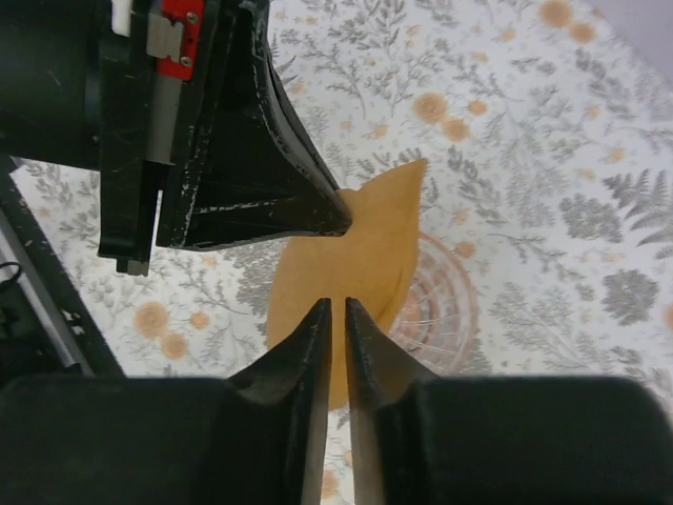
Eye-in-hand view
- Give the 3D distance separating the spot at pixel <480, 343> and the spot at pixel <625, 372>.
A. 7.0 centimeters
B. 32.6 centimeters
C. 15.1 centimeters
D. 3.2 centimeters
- C
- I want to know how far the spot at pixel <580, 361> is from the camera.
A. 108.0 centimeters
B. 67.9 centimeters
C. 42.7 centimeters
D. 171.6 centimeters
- C
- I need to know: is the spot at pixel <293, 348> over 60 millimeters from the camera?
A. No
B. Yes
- B
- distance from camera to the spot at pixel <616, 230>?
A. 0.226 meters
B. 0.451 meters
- B
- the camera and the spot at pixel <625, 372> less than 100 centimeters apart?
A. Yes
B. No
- A
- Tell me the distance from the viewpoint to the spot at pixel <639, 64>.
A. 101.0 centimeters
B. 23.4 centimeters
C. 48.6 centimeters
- C
